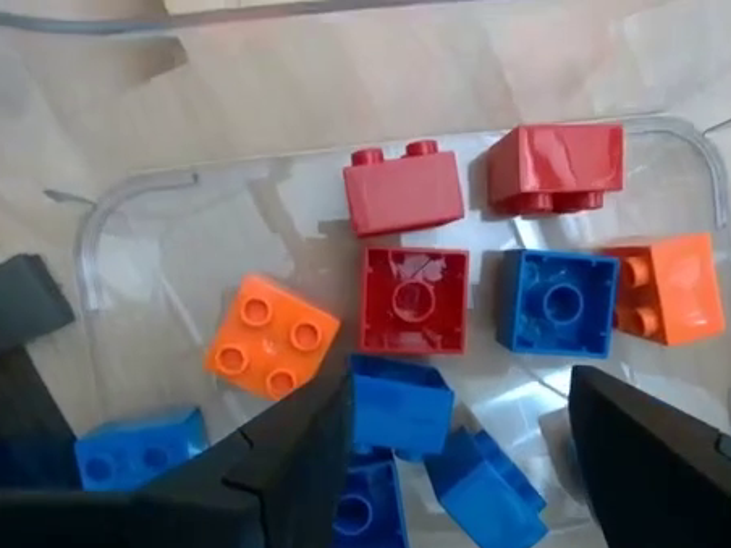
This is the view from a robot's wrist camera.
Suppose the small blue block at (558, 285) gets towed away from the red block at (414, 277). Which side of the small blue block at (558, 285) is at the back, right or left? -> Left
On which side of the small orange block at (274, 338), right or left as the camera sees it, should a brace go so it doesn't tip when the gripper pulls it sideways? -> Right
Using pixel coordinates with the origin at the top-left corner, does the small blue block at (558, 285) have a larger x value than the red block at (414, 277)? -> Yes
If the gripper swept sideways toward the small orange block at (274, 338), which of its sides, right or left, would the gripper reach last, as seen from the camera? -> Left
